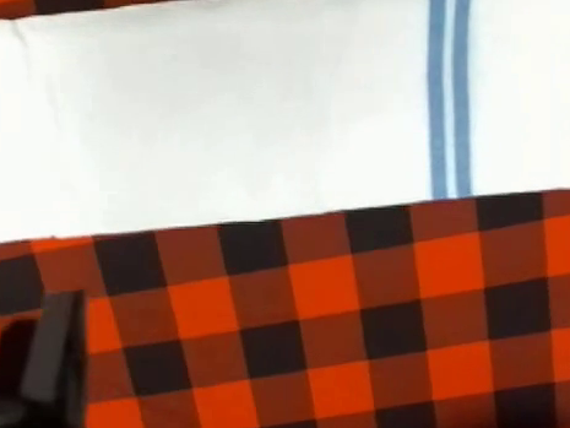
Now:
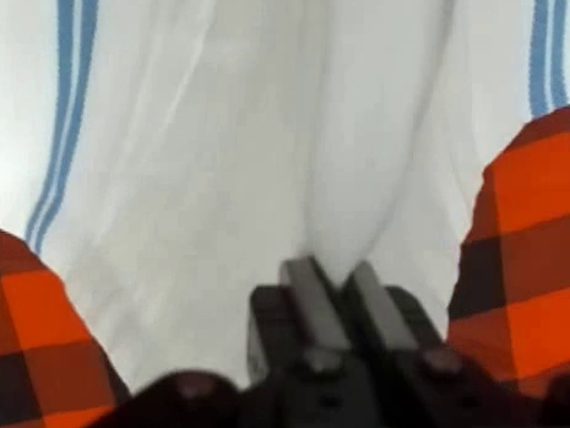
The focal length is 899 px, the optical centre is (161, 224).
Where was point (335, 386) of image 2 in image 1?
on the gripper
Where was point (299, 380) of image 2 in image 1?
on the gripper
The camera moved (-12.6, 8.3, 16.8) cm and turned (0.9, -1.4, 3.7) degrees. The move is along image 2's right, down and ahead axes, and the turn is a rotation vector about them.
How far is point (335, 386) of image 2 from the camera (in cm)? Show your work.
Same point in image 1: it moves with the camera, so can't triangulate
Estimated depth ≈ 12.5 cm
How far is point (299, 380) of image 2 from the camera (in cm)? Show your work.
Same point in image 1: it moves with the camera, so can't triangulate
Estimated depth ≈ 12.7 cm
